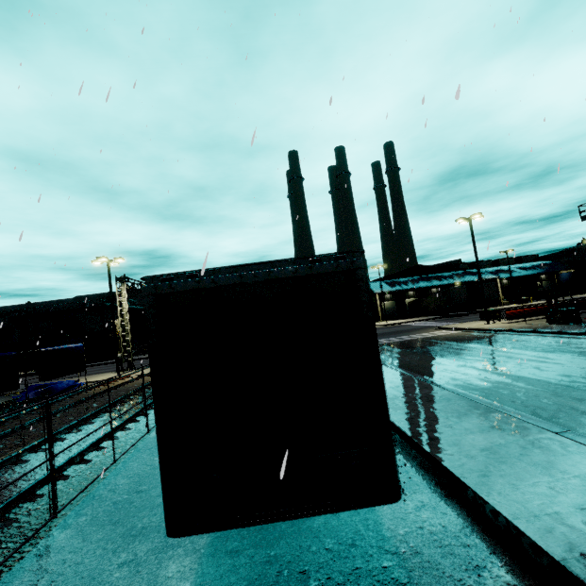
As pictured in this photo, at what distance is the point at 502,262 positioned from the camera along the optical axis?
243ft

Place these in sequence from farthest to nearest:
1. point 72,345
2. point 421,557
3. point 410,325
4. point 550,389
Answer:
point 410,325
point 72,345
point 550,389
point 421,557

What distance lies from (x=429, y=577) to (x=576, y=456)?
134 inches

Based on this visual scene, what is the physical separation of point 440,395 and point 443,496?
14.3 ft

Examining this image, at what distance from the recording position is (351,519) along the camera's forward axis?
4.86m

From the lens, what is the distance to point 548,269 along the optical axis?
66239 millimetres

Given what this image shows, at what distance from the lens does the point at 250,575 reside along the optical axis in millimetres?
4034

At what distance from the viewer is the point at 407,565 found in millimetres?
3867

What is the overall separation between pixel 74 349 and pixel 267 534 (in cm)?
2154

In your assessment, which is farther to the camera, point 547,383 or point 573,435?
point 547,383

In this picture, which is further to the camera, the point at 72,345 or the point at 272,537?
the point at 72,345

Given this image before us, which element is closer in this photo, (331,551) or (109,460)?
(331,551)

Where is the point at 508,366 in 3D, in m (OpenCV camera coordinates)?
(8.91, 3.07, 12.49)

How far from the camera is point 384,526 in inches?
182

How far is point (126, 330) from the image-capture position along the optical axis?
28.0 metres

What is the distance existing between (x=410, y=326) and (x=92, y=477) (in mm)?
38022

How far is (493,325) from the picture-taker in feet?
85.8

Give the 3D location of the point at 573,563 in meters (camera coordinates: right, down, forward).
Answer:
(2.90, 2.81, 3.10)

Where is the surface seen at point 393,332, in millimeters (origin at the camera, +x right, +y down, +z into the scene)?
(11415, 4579, 34468)

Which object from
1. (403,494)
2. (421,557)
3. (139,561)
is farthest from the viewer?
(403,494)

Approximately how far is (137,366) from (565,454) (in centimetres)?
3727

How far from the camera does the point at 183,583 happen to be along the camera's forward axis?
159 inches

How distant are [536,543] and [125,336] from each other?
30.6 metres
